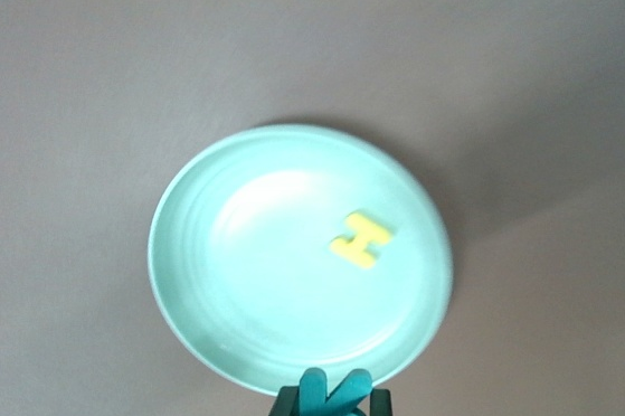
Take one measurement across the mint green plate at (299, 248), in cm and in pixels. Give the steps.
Real span ≈ 19.7 cm
Opposite edges: (149, 272), (447, 242)
Span in pixels = √((447 - 149)² + (272 - 242)²) = 300 px
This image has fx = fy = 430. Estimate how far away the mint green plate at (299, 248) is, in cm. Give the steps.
Distance = focal length × real span / span in pixels = 430 × 19.7 / 300 = 28.2 cm
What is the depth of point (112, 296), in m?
0.329
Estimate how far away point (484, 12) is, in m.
0.243
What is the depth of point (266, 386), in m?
0.328
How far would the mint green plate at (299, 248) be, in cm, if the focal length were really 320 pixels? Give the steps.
Distance = focal length × real span / span in pixels = 320 × 19.7 / 300 = 21.0 cm
